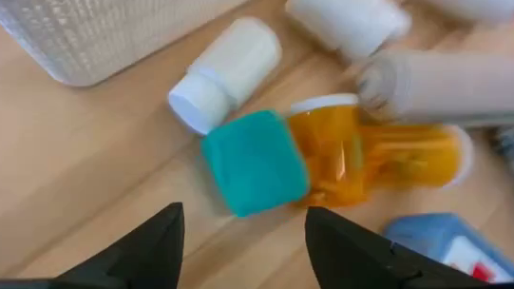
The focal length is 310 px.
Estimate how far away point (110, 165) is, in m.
0.20
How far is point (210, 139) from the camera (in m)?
0.19
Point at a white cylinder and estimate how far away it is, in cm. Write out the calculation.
Pixel: (352, 17)
Edge pixels: (300, 24), (409, 24)
Size in pixels = 409 - 300 = 109 px
Physical size ≈ 7.8 cm
Depth = focal length × physical size / size in pixels = 310 × 7.8 / 109 = 22.2 cm
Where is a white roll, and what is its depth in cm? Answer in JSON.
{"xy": [487, 6], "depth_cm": 25.1}
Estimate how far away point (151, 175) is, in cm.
19.9
